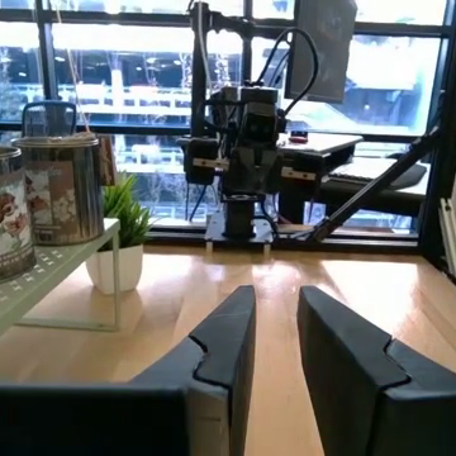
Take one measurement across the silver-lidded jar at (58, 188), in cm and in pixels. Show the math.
True size ≈ 9.3 cm
Edge pixels: (56, 138), (61, 243)
Apparent size = √((61 - 56)² + (243 - 138)²) = 105 px
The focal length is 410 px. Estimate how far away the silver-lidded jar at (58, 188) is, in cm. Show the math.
Depth = focal length × true size / apparent size = 410 × 9.3 / 105 = 36.3 cm
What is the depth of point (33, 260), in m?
0.323
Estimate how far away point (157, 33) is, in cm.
320.3
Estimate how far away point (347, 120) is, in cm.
333.9
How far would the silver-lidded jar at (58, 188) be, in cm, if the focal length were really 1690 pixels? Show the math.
Depth = focal length × true size / apparent size = 1690 × 9.3 / 105 = 149.7 cm
